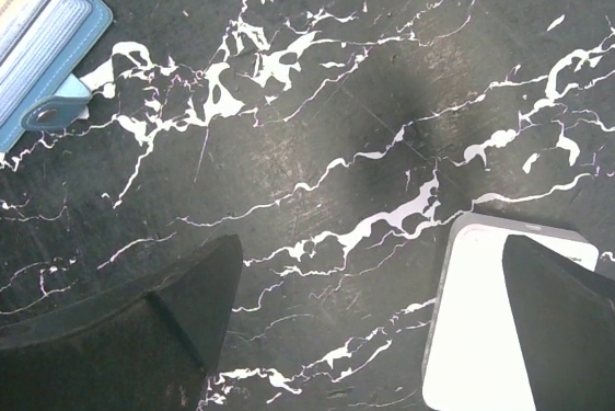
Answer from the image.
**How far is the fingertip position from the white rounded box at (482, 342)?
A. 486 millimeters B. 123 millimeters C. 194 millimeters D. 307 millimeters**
B.

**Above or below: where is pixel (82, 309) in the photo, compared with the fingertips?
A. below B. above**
A.

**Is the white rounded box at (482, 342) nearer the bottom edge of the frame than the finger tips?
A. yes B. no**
A.

